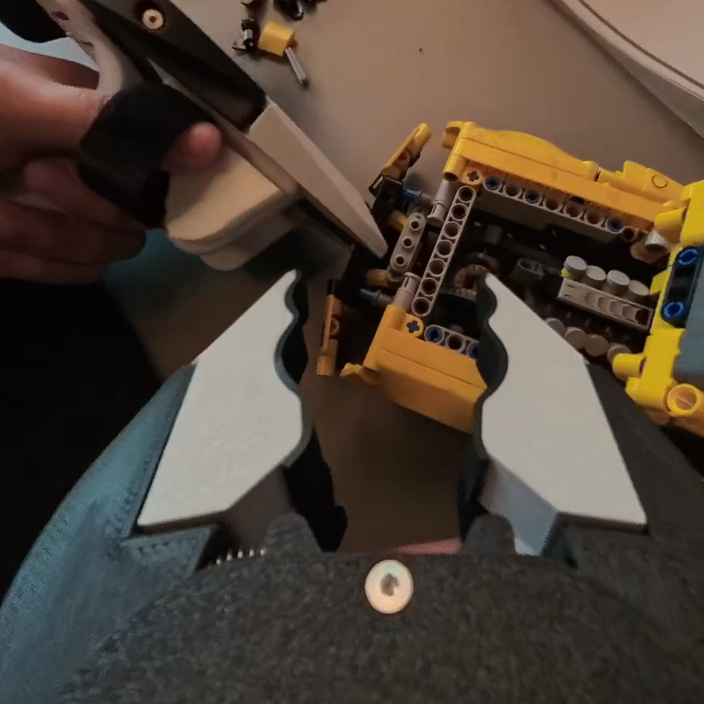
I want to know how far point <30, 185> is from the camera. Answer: 0.14 m
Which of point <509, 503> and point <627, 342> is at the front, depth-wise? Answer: point <509, 503>
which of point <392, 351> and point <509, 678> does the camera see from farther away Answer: point <392, 351>
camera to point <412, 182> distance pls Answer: 0.19 m
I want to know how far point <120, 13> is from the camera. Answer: 0.11 m
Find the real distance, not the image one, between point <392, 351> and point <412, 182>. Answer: 0.10 m
